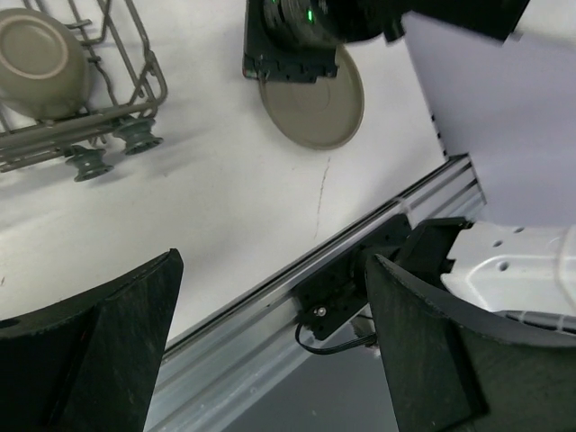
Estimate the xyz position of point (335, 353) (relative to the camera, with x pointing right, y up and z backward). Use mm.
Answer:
(52, -143, -373)

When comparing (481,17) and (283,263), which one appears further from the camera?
(283,263)

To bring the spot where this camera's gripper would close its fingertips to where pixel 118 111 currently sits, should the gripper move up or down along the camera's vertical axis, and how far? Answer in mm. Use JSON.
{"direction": "up", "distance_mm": 85}

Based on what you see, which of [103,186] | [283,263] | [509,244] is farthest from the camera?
[283,263]

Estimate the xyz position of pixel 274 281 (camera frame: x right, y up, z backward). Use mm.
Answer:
(-13, -67, -378)

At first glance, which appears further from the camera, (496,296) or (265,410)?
(265,410)

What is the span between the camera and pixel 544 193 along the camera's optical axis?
510 mm

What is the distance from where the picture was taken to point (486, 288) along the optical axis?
0.868 feet

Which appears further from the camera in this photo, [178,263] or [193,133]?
[193,133]

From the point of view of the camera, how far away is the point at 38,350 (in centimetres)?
6.5

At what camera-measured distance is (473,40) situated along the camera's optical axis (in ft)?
1.585

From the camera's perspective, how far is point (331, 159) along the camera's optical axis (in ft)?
1.401

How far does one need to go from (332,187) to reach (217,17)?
0.726 feet

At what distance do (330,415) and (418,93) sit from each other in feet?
1.482

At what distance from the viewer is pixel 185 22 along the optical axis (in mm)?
341

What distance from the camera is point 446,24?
0.147 meters

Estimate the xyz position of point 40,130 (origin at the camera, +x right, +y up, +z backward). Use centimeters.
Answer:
(-14.3, 5.1, -20.2)

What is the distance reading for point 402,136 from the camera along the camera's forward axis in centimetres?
49.6

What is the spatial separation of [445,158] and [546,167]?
0.439 ft

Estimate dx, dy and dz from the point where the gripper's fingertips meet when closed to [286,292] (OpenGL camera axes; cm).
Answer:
(0.6, -6.2, -23.3)

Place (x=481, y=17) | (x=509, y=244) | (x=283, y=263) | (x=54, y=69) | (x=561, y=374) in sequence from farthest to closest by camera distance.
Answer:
(x=283, y=263) > (x=509, y=244) > (x=54, y=69) > (x=481, y=17) > (x=561, y=374)

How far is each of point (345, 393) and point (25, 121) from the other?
1.369 ft

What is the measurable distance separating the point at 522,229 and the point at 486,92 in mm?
322

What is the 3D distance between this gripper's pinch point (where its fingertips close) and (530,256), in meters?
0.198

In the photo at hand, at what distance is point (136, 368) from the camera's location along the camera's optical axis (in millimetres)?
106

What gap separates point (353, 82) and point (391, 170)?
12.8 centimetres

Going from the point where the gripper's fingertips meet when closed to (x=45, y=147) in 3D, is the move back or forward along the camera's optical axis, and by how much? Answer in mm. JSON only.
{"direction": "forward", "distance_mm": 81}
